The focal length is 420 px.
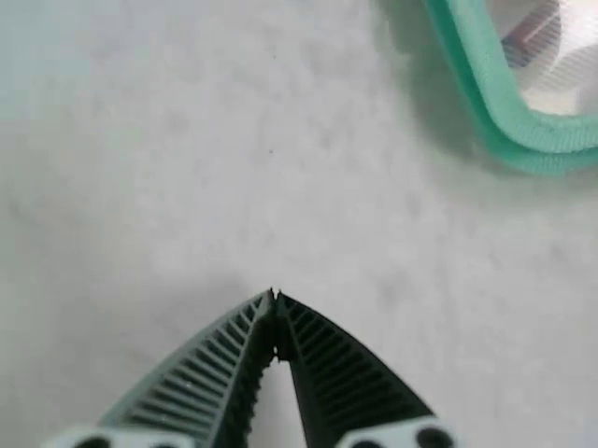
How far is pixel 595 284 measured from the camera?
0.137 m

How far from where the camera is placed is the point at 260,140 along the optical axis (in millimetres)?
149

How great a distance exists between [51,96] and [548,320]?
0.192 metres

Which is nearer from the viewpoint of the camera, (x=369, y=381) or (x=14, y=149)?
(x=369, y=381)

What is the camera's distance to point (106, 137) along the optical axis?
15.5 cm

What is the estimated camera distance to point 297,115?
14.9 centimetres

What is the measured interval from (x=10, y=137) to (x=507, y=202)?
182 mm

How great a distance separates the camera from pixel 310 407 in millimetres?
91

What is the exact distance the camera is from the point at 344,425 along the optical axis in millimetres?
84

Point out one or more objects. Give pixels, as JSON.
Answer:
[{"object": "pouch", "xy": [533, 149]}]

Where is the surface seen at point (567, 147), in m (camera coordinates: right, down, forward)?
(0.082, -0.023, 0.129)

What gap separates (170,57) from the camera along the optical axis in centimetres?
15.7

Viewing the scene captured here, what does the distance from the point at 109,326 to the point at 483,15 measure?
160mm

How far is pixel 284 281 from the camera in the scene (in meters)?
0.142

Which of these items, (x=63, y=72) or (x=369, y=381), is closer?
(x=369, y=381)

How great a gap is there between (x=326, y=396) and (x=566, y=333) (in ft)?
0.300

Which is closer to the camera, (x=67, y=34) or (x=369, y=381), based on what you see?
(x=369, y=381)

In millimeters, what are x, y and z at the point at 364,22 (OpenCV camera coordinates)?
(24, -71, 152)
